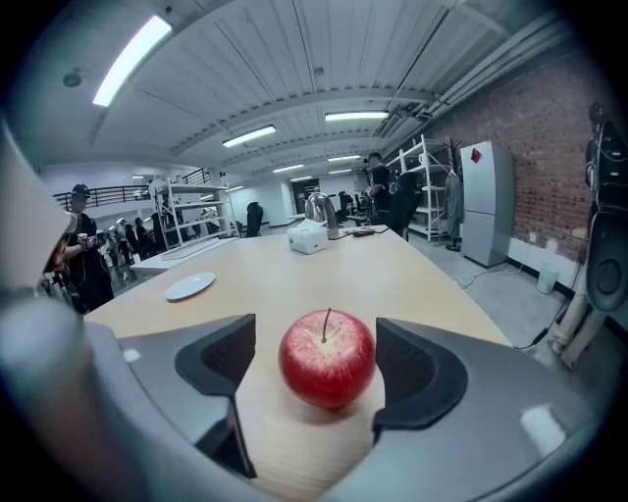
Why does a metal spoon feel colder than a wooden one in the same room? Metal conducts heat away from your hand faster than wood does.
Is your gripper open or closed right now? It's open.
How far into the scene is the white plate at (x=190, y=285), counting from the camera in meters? In this image, the depth of the white plate at (x=190, y=285) is roughly 0.34 metres.
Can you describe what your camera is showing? A red apple sits between my gripper's jaws on a light wooden table, with a white plate, a tissue box and a kettle further back, and people, shelves and a fridge in the room beyond.
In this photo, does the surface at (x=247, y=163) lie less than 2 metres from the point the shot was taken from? no
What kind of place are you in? I'm in a large indoor workspace with a brick wall and metal shelves.
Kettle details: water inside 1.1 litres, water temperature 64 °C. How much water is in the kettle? The kettle has 1.1 litres of water in it.
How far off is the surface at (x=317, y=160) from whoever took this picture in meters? The surface at (x=317, y=160) is at a depth of 4.49 metres.
